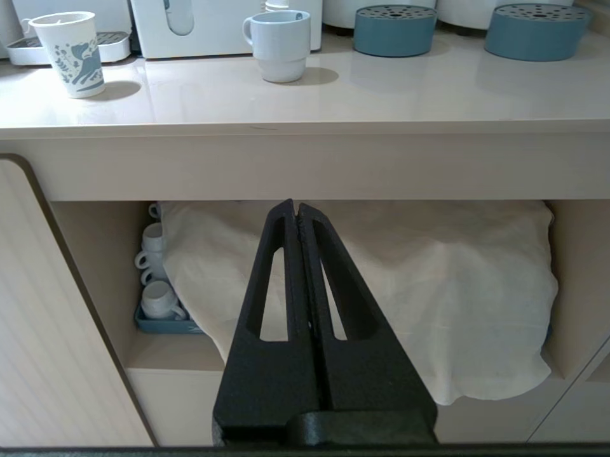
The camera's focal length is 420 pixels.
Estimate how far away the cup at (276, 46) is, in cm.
52.0
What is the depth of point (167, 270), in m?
0.77
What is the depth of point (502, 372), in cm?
72.6
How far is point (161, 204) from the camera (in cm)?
82.9
